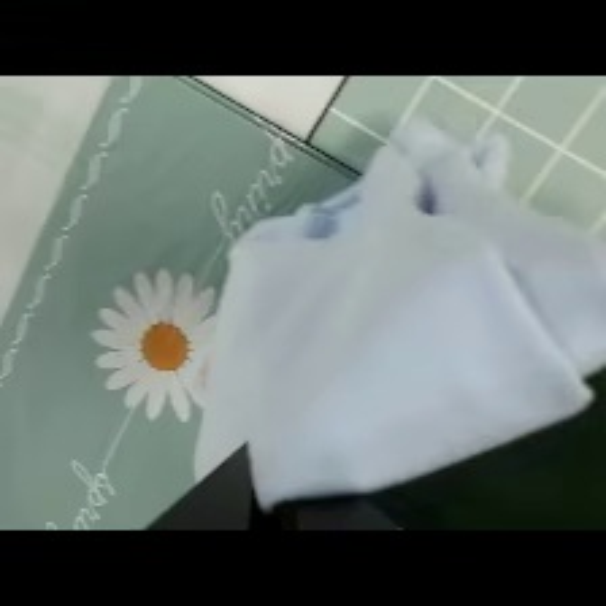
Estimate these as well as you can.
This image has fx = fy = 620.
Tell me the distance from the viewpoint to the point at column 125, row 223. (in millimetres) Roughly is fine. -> 496 millimetres.
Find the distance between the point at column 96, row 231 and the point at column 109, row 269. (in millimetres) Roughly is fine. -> 32 millimetres.
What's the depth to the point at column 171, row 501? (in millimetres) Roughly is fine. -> 523 millimetres.
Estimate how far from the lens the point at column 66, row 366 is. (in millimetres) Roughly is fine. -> 522 millimetres.
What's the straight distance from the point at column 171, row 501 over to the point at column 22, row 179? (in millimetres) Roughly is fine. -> 293 millimetres.
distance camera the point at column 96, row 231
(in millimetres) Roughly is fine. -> 501 millimetres.
